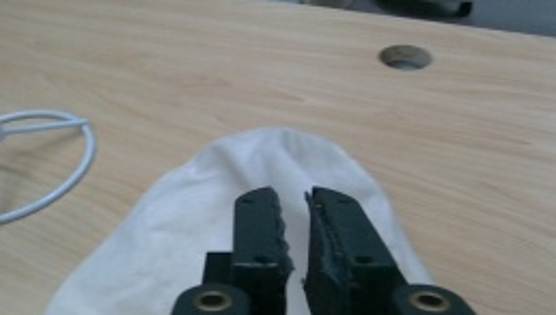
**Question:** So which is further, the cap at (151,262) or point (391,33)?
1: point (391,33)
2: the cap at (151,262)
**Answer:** 1: point (391,33)

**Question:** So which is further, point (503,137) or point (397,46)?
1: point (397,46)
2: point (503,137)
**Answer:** 1: point (397,46)

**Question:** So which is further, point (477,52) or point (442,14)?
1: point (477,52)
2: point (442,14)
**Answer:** 2: point (442,14)

